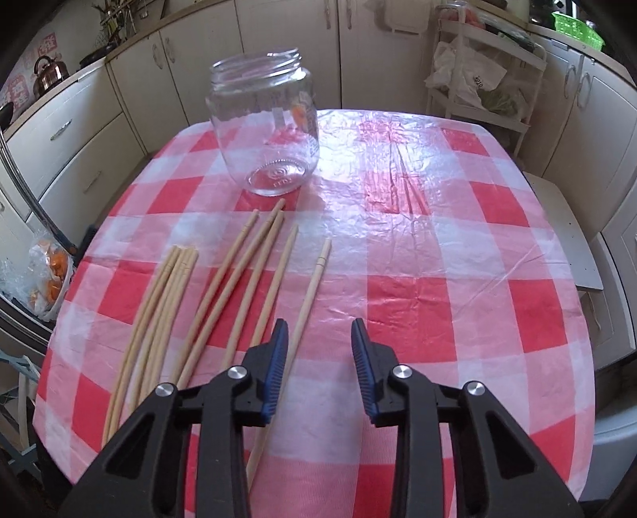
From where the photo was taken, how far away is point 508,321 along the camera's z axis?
0.13 meters

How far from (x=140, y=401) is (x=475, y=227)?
0.931 feet

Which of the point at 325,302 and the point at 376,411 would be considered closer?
the point at 376,411

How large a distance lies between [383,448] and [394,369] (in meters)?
0.06

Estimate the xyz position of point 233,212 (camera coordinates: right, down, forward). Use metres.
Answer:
(-0.075, -0.047, 0.199)

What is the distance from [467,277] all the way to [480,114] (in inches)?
30.11

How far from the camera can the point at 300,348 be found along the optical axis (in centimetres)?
13.4

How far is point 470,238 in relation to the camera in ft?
0.55

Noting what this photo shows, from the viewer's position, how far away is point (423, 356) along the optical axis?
0.12 meters

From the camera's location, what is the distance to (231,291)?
15.7cm

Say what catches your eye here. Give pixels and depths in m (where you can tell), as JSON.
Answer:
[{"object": "glass jar", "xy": [264, 127]}, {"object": "chopsticks", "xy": [249, 295], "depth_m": 0.150}, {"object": "table", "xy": [457, 255], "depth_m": 0.160}]

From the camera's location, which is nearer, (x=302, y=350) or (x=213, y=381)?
(x=213, y=381)

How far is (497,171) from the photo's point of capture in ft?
0.70

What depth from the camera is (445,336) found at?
13.0 cm

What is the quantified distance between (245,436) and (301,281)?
0.334ft

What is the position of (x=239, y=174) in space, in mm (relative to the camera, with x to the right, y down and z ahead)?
(-68, -77, 187)

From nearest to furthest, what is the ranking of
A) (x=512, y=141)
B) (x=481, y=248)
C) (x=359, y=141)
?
(x=481, y=248) → (x=359, y=141) → (x=512, y=141)

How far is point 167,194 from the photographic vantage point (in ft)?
0.73
